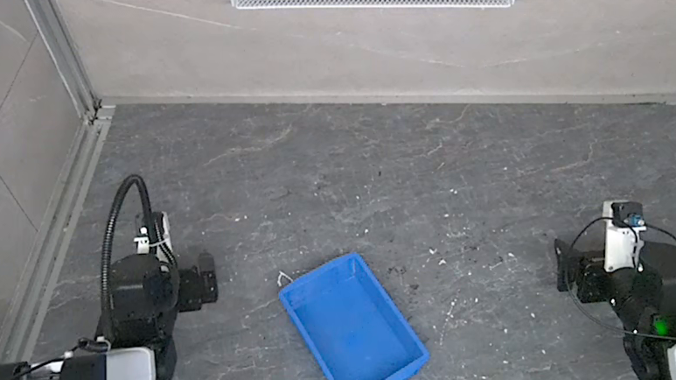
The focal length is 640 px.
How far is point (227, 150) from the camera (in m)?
1.165
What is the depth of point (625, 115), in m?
1.222
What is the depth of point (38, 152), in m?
1.116
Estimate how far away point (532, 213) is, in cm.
107.2
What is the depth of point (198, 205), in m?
1.085
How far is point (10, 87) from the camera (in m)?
1.019
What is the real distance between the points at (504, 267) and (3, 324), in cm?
79.0
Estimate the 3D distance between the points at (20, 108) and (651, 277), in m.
0.966
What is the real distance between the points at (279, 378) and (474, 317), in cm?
29.8
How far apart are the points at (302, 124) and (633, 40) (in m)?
0.630
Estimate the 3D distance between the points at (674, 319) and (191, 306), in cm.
60.5
